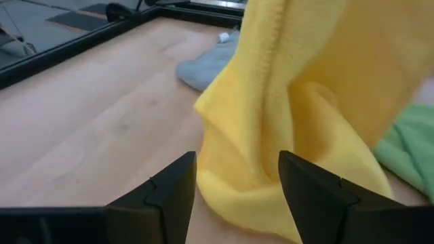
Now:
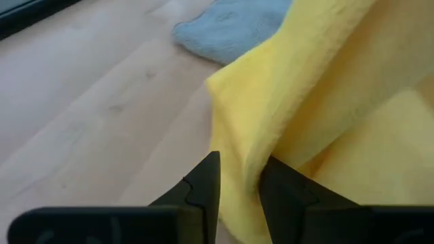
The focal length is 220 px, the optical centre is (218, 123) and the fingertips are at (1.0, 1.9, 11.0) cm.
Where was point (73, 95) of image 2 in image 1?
[90, 116]
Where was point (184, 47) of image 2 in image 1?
[184, 81]
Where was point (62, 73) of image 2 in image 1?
[84, 99]
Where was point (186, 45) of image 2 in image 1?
[184, 79]
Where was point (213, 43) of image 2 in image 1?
[208, 78]
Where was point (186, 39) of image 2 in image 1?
[183, 75]
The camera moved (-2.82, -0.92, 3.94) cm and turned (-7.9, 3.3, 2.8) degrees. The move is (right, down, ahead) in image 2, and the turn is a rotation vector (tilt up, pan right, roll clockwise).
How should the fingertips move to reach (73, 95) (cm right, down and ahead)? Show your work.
In image 1: (90, 116)
Lens distortion: small
With the camera's turn undone = (90, 116) rotated by (7.9, -3.3, -2.8) degrees = (70, 91)
Shift in y = 91 - 95 = -4 px, too small to triangulate
Estimated depth ≈ 20.2 cm
Right of the camera ≈ -13.5 cm
Down from the camera ≈ -2.7 cm
From the fingertips = (right, down, depth) - fingertips = (-13.5, -2.7, 20.2) - (1.0, 1.9, 11.0) = (-14.5, -4.6, 9.2) cm
Is that point where the fingertips would close? no
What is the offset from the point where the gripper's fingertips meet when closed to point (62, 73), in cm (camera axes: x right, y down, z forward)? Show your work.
In image 1: (84, 99)
Lens distortion: small
With the camera's turn undone = (84, 99) rotated by (7.9, -3.3, -2.8) degrees = (61, 73)
Shift in x = 61 - 62 = -1 px, too small to triangulate
Estimated depth ≈ 22.2 cm
Right of the camera ≈ -16.0 cm
Down from the camera ≈ -5.2 cm
From the fingertips = (right, down, depth) - fingertips = (-16.0, -5.2, 22.2) - (1.0, 1.9, 11.0) = (-17.0, -7.1, 11.2) cm
Is that point where the fingertips would close? no
